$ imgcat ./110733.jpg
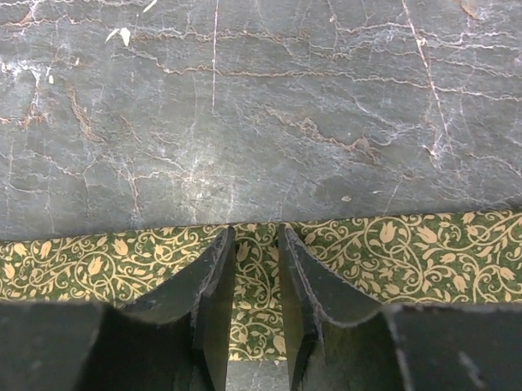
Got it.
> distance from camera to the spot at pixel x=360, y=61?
5.9 in.
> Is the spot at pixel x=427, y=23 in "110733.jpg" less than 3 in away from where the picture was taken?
No.
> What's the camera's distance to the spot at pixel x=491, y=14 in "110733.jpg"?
5.6 in.
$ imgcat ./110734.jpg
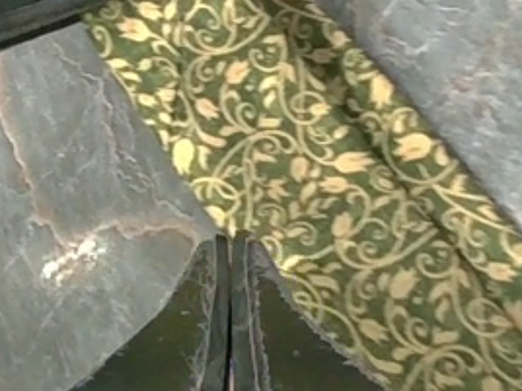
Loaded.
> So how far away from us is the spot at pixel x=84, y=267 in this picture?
8.8 in.
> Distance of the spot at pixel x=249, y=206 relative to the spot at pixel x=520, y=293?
2.1 in.
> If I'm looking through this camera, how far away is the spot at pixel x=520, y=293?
6.0 in.
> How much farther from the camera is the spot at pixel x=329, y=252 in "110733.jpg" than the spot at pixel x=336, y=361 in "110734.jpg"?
2.2 in.
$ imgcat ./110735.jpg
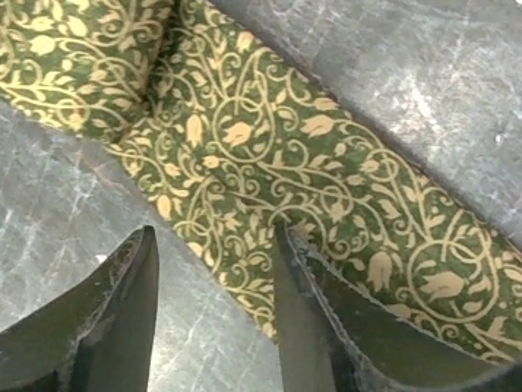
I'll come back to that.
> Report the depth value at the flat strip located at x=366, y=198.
5.6 in.
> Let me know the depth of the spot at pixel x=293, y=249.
5.0 in.
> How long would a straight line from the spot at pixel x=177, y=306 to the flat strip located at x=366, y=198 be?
2.6 in.
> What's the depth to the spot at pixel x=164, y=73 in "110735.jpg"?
6.5 in.
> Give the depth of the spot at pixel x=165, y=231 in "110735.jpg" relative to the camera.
7.1 in.
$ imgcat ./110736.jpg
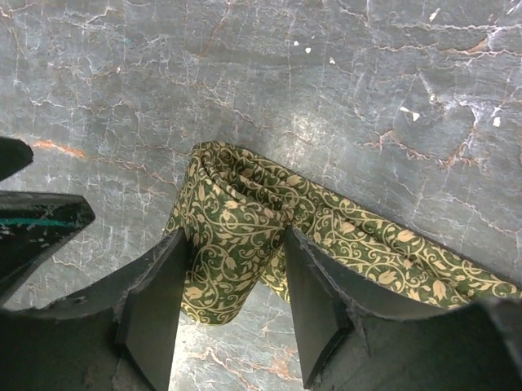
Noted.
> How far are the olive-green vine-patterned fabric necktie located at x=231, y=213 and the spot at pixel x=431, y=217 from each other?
3.8 in.
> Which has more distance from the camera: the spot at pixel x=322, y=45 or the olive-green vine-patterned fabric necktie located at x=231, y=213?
The spot at pixel x=322, y=45.
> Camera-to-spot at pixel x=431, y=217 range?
6.6 in.
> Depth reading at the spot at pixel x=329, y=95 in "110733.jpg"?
6.0 in.
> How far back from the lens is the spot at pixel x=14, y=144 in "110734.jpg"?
9.8 in.
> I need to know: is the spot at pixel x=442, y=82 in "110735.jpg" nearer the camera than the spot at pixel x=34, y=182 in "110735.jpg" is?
Yes.
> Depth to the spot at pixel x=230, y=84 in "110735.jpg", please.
6.2 in.
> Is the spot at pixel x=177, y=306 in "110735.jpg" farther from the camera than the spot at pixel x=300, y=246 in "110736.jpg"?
Yes.
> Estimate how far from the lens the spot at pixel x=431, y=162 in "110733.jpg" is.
5.7 in.
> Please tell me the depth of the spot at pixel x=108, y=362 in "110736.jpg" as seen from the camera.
2.4 in.
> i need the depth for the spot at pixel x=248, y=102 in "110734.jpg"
6.5 in.
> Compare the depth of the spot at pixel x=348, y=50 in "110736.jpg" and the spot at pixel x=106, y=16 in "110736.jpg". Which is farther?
The spot at pixel x=106, y=16 in "110736.jpg".
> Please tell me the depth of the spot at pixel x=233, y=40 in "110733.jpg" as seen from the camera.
6.2 in.
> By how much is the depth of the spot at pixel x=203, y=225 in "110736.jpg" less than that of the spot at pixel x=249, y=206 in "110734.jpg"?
1.0 in.
